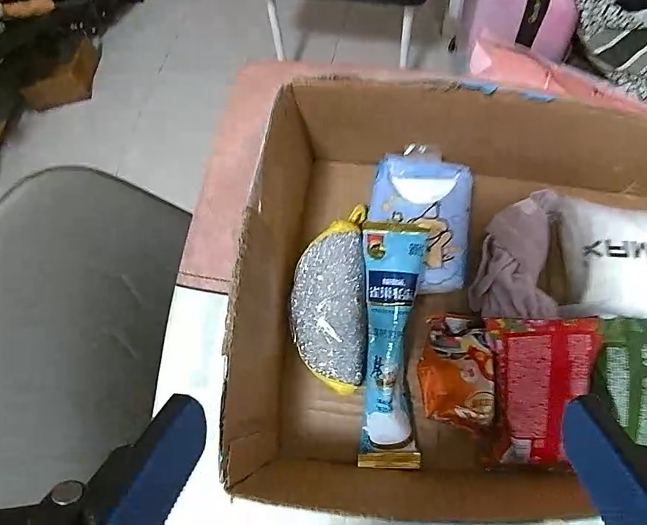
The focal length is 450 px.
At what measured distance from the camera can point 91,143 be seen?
134.0 centimetres

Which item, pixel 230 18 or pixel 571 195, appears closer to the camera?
pixel 571 195

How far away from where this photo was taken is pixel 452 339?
0.894ft

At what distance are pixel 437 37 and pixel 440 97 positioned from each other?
3.873 ft

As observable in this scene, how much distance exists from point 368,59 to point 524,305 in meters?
1.184

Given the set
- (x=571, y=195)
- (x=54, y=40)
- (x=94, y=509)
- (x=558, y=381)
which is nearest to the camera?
(x=94, y=509)

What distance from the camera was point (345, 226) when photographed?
0.318 metres

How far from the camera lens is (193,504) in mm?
320

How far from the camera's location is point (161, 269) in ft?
1.443

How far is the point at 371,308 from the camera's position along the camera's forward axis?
293 mm

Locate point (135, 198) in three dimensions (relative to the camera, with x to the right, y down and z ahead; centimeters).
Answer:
(-18.3, -6.1, 40.7)

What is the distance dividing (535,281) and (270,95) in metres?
0.288

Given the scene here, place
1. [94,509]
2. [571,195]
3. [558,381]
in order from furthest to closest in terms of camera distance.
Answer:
[571,195] → [558,381] → [94,509]

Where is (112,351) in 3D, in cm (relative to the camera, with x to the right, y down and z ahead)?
(-19.6, 8.0, 37.6)

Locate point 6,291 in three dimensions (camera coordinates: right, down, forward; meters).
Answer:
(-0.240, 0.020, 0.276)

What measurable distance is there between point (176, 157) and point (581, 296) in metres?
1.218

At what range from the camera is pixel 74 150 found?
1.346 metres

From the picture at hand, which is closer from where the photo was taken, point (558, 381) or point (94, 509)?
point (94, 509)

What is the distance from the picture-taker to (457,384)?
0.906 feet

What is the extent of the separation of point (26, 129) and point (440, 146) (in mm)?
1733

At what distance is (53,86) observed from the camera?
4.370 ft

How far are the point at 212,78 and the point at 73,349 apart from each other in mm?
1204

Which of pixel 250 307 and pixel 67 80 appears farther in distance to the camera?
pixel 67 80
